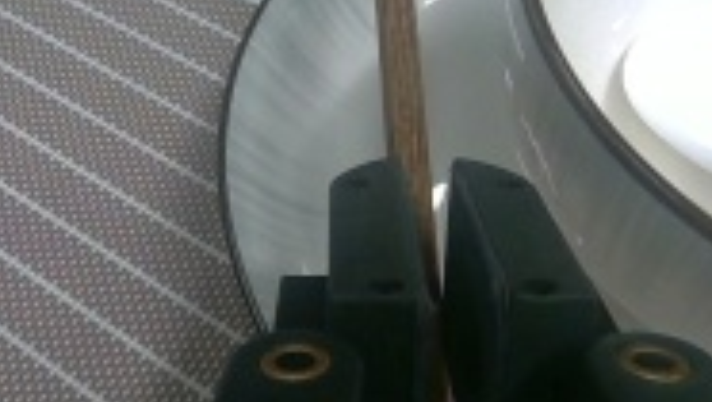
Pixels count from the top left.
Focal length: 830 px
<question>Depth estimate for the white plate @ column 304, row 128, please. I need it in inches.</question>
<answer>Around 6.8 inches</answer>
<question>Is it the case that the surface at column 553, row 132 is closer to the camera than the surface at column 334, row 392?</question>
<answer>No</answer>
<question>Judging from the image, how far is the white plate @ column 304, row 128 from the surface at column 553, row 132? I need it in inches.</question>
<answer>Around 2.9 inches</answer>
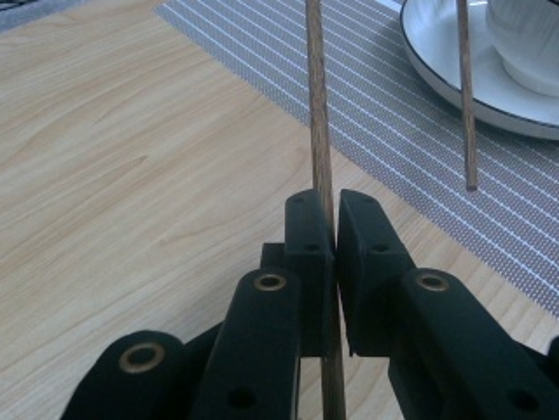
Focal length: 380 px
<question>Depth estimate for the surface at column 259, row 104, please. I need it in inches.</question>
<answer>Around 9.9 inches</answer>
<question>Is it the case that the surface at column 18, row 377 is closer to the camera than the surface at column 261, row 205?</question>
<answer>Yes</answer>
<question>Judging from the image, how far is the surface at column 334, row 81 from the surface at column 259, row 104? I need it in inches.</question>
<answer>Around 2.2 inches</answer>
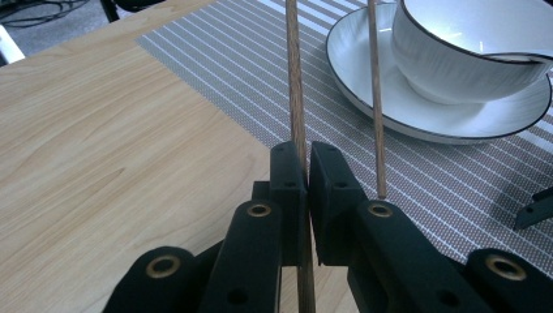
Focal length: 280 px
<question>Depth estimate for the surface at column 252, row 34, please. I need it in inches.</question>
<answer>Around 12.1 inches</answer>
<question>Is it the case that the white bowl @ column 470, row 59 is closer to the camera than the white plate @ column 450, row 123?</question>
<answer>Yes</answer>
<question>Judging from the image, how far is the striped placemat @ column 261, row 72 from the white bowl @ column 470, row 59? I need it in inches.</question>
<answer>Around 6.6 inches</answer>
